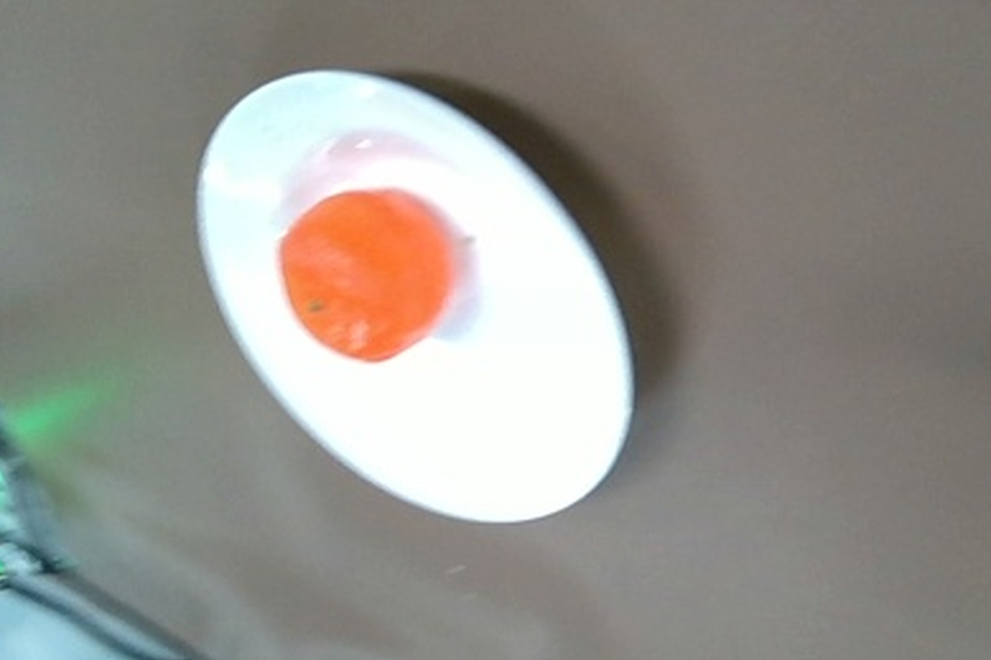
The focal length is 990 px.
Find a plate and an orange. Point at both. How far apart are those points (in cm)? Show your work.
Plate: pixel (500, 419), depth ≈ 46.6 cm
Orange: pixel (368, 258), depth ≈ 39.6 cm
Offset in the image plane ≈ 8.2 cm
Depth offset = 46.6 − 39.6 = 7.0 cm
Distance = √(offset in the image plane² + depth offset²) = √(8.2² + 7.0²) = 10.8 cm
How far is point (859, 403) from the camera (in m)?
0.379
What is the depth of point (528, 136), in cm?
38.7
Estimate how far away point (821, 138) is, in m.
0.329
